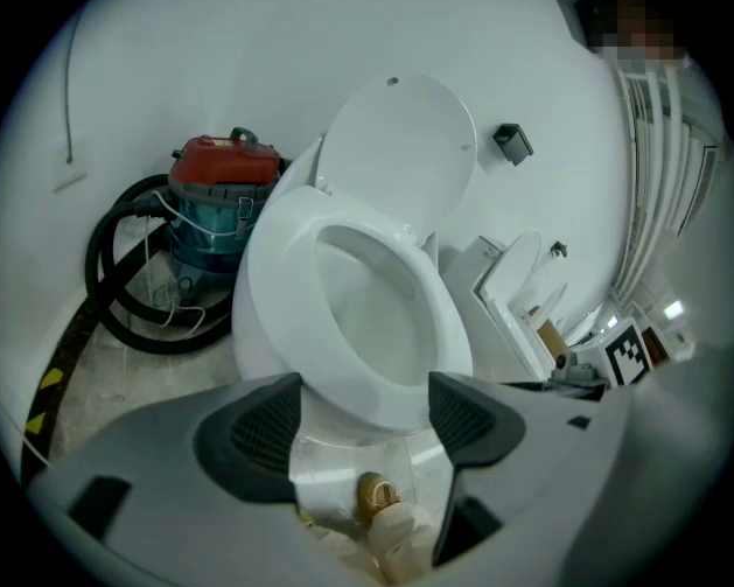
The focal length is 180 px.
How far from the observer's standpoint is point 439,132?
1.074ft

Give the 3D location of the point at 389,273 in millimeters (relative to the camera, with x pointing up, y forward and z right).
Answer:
(49, 427, 54)

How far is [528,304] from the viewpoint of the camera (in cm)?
154.7

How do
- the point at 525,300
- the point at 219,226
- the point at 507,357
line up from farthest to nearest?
the point at 525,300
the point at 507,357
the point at 219,226

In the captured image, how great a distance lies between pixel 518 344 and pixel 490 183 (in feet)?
2.534

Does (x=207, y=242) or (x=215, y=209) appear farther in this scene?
(x=207, y=242)

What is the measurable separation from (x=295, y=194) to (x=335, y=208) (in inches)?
3.03

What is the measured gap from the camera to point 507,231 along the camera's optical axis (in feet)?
2.994

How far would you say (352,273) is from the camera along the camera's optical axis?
1.417ft

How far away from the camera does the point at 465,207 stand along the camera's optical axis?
0.790 meters

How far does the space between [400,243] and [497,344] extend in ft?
1.870

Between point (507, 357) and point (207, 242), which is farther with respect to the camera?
point (507, 357)

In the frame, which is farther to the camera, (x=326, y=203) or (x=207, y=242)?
(x=207, y=242)

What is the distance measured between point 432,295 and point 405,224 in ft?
0.718

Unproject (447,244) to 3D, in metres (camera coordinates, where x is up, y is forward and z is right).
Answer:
(0.281, 0.944, 0.463)

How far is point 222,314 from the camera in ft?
1.408

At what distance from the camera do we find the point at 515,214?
2.716 feet

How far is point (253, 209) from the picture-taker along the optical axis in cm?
37.1

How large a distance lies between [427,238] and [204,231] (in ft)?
1.902

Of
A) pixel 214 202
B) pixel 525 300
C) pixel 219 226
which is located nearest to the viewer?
pixel 214 202

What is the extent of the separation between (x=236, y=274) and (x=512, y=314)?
75.43 inches

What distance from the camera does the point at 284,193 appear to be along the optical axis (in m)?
0.249

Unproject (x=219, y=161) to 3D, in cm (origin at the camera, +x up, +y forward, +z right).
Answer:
(29.7, 26.9, -33.2)
